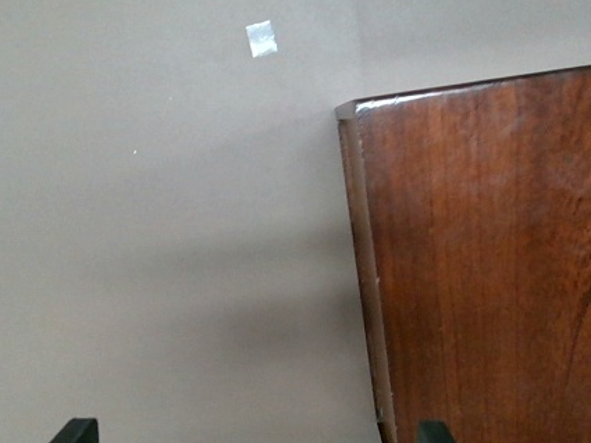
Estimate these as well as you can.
Prompt: Based on this photo, what's the distance between pixel (363, 377) and pixel (35, 38)? (in mm) Leave out the unit.
Response: 475

Prompt: Based on this photo, what's the distance between pixel (27, 71) and pixel (64, 17)? (in mm) Leave out the unit.
Response: 64

Prompt: Based on this photo, what's the distance between pixel (239, 297) and pixel (402, 350)? (in mm) Leave out the unit.
Response: 246

Prompt: Distance of pixel (239, 297) from the lens? (in mm) Leave out the unit.
Response: 561

Prompt: Checking: how far is pixel (27, 71) from my camera right now? (in mm) Leave out the unit.
Response: 521

Prompt: Which one's nearer, pixel (64, 17) or pixel (402, 350)?
Response: pixel (402, 350)

Prompt: Please report the distance between the lens and pixel (35, 38). (in mm) Leave out the unit.
Response: 516

Prompt: what's the gap in depth from pixel (565, 127) to pixel (363, 377)
(in mm) Leave out the unit.
Response: 251

